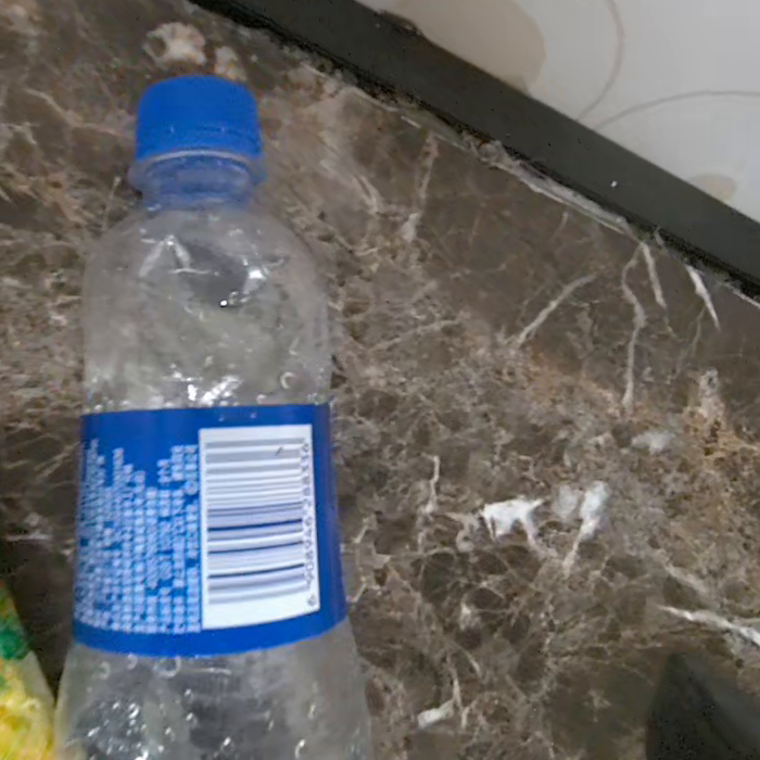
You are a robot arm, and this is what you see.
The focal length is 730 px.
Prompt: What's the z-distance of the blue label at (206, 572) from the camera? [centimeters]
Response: The blue label at (206, 572) is at a depth of 13.5 centimeters.

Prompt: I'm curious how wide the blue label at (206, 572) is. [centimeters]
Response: The blue label at (206, 572) is roughly 5.2 centimeters across.

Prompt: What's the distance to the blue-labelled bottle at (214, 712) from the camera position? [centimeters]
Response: The blue-labelled bottle at (214, 712) sits 13.4 centimeters from the camera.

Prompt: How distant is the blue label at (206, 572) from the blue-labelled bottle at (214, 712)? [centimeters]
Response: Straight-line distance, the blue-labelled bottle at (214, 712) to the blue label at (206, 572): 2.4 centimeters.

